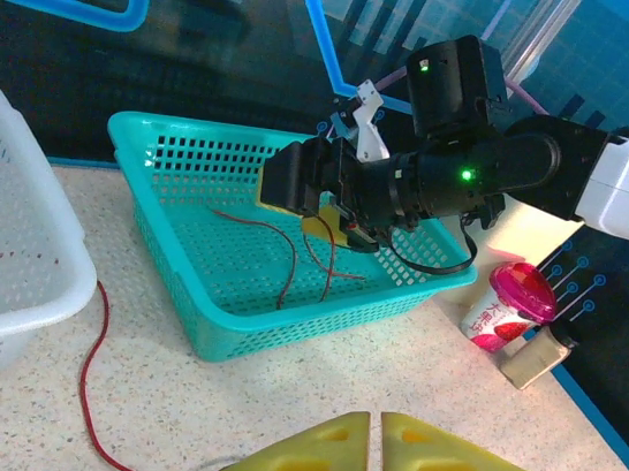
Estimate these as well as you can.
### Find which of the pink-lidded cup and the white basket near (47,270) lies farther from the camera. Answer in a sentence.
In terms of distance to the camera, between the pink-lidded cup and the white basket near (47,270) the larger belongs to the pink-lidded cup.

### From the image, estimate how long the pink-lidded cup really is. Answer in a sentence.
The longest measurement of the pink-lidded cup is around 128 millimetres.

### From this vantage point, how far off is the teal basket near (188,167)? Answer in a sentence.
The camera sees the teal basket near (188,167) at a depth of 484 millimetres.

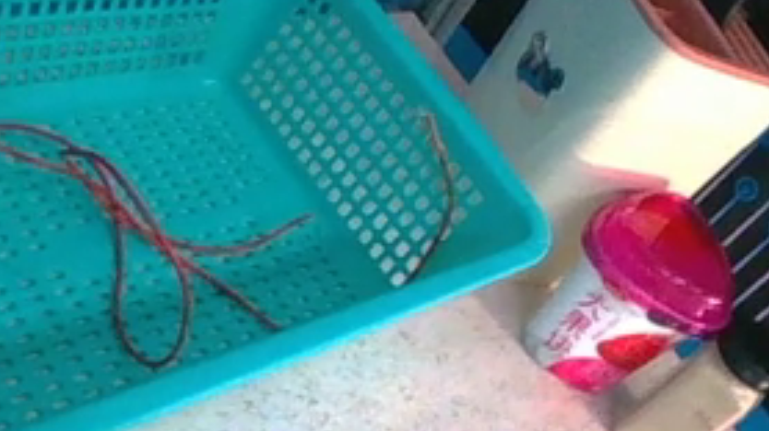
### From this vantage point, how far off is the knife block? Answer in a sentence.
The camera sees the knife block at a depth of 585 millimetres.

